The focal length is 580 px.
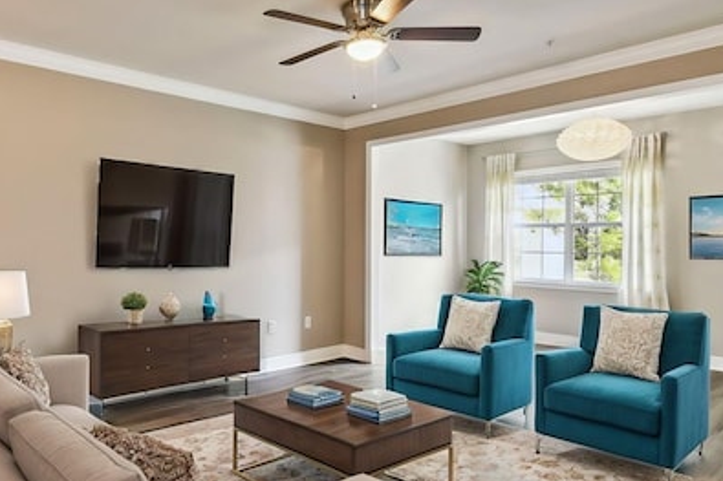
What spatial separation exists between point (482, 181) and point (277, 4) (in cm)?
540

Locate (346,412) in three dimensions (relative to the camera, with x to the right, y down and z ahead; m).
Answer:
(-0.09, 0.88, 2.99)

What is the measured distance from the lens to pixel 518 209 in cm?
825

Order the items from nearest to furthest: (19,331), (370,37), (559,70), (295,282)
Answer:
(370,37), (19,331), (559,70), (295,282)

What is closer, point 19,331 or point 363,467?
point 363,467

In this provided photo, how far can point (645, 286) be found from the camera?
6.93 metres

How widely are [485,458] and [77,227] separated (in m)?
3.42

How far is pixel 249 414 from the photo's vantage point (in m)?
3.07

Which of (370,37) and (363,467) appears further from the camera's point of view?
(370,37)

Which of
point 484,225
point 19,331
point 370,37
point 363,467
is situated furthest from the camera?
point 484,225

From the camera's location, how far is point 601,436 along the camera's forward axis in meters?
3.52

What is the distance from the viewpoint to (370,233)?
255 inches

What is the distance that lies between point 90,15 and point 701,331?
4198 millimetres

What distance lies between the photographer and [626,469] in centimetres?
355

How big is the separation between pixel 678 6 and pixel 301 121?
3527mm

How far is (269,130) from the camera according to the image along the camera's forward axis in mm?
5913

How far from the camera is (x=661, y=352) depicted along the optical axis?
12.5ft

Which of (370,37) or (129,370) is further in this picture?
(129,370)

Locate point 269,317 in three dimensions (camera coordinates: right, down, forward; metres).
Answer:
(-0.96, 0.79, 5.91)

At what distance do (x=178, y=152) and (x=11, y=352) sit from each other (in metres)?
2.73

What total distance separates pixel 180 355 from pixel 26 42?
265 centimetres

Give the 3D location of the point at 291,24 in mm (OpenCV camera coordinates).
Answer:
(-471, -1428, 3810)

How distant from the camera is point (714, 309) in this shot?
262 inches
